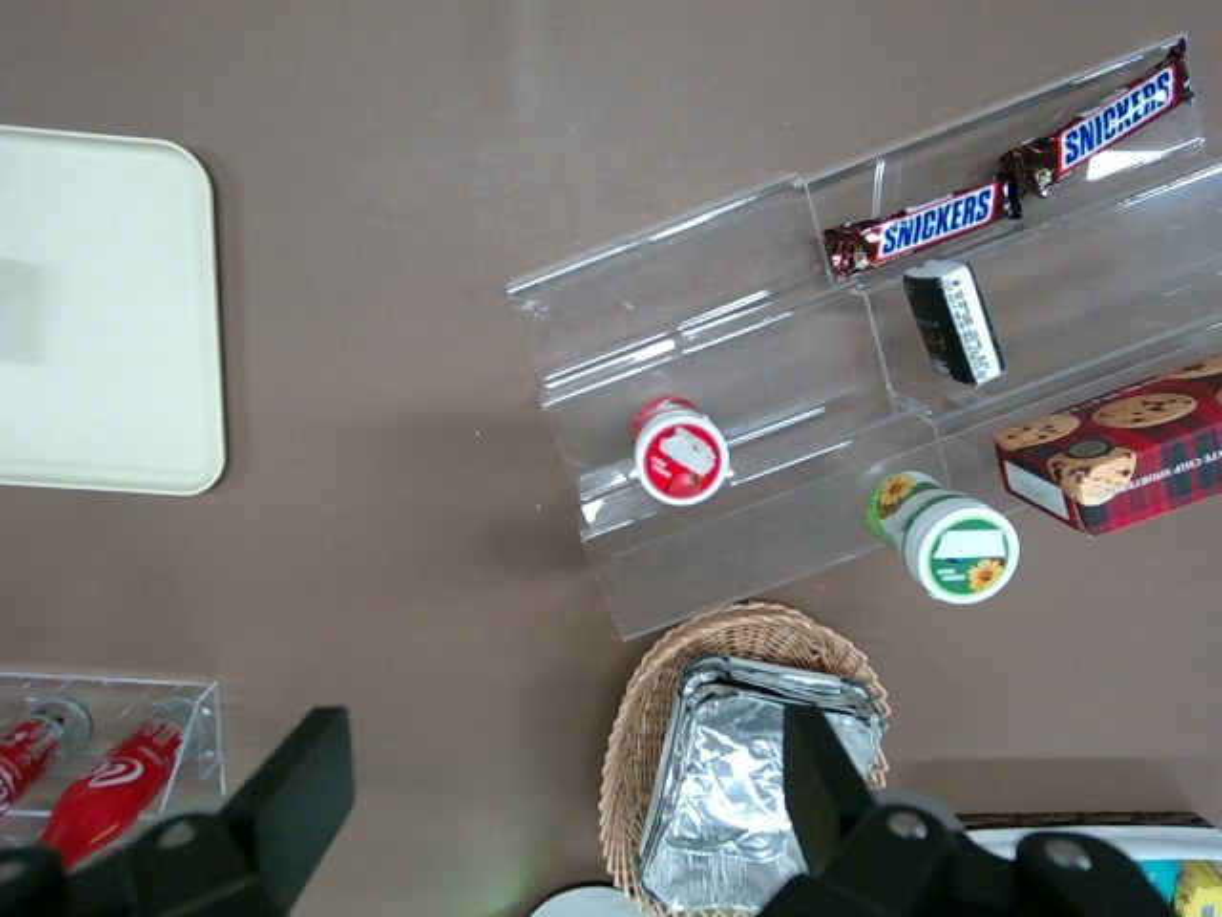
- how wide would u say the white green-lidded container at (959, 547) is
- 45 mm
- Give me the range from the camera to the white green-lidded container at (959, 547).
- 365 mm
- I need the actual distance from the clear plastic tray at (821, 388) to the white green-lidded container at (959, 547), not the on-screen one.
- 231 mm
